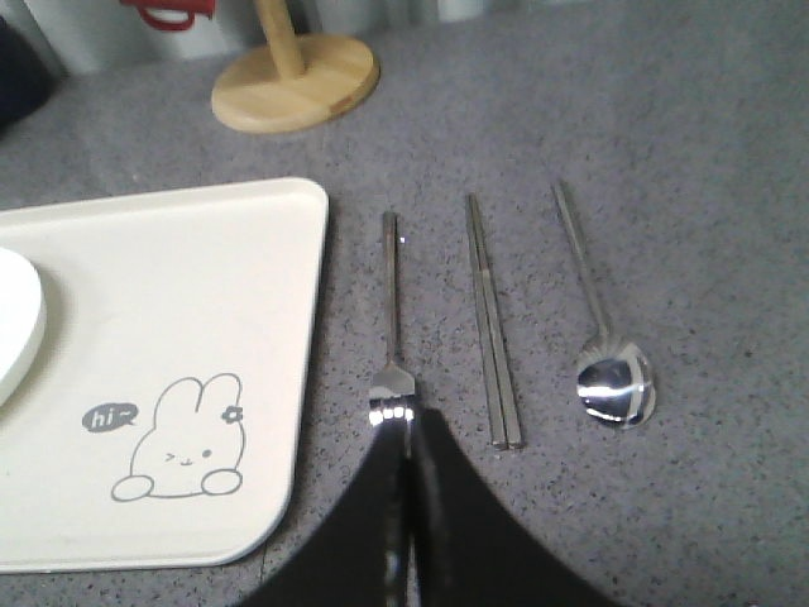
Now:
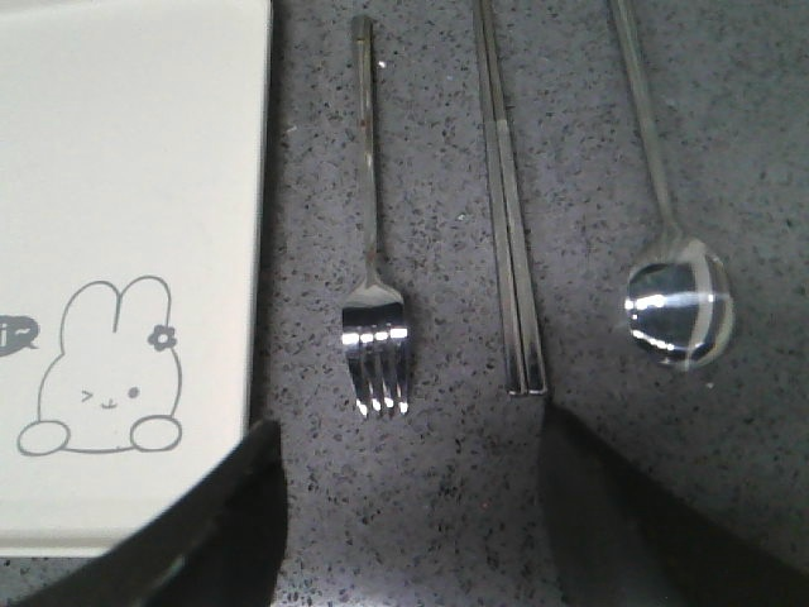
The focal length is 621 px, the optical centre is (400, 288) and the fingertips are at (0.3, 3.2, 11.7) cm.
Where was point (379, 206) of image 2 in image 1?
[398, 325]
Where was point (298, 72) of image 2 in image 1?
[344, 245]
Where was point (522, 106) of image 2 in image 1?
[500, 263]
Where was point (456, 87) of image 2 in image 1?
[454, 252]
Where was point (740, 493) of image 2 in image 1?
[672, 513]
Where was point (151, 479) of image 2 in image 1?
[214, 515]
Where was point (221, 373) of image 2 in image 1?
[275, 438]
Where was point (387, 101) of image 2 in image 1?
[405, 261]
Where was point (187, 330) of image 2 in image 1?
[252, 409]
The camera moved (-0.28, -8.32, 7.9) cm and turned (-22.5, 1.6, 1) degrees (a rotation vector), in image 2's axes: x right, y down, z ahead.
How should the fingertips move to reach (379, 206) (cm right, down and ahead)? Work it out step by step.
Match in image 1: (398, 325)
Lens distortion: small
Corrected for the turn = (398, 325) rotated by (22.5, -1.6, -1) degrees = (378, 73)
Shift in y = 73 - 206 = -133 px
Pixels from centre = 73 - 288 = -215 px
Depth = (focal length * move down - pixels from centre * move ahead) / shift = (621 * (-8.32) - (-215) * 7.9) / (-133) = (-5166.72 - (-1698.5)) / (-133) = -3468.22 / (-133) = 26.1 cm
Right of the camera = (x - centre x) * depth / focal length = (379 - 400) * 26.1 / 621 = -0.9 cm
Down from the camera = (y - centre y) * depth / focal length = (206 - 288) * 26.1 / 621 = -3.4 cm
Offset = (right, down, depth) - fingertips = (-0.9, -3.4, 26.1) - (0.3, 3.2, 11.7) = (-1.2, -6.6, 14.4) cm
Would closing now pinch that exact spot? no
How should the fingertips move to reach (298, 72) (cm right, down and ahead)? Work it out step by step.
Match in image 1: (344, 245)
Lens distortion: small
Corrected for the turn = (344, 245) rotated by (22.5, -1.6, -1) degrees = (316, -20)
Shift in y = -20 - 72 = -92 px
Pixels from centre = -20 - 288 = -308 px
Depth = (focal length * move down - pixels from centre * move ahead) / shift = (621 * (-8.32) - (-308) * 7.9) / (-92) = (-5166.72 - (-2433.2)) / (-92) = -2733.52 / (-92) = 29.7 cm
Right of the camera = (x - centre x) * depth / focal length = (298 - 400) * 29.7 / 621 = -4.9 cm
Down from the camera = (y - centre y) * depth / focal length = (72 - 288) * 29.7 / 621 = -10.3 cm
Offset = (right, down, depth) - fingertips = (-4.9, -10.3, 29.7) - (0.3, 3.2, 11.7) = (-5.2, -13.5, 18.0) cm
Would closing now pinch that exact spot? no
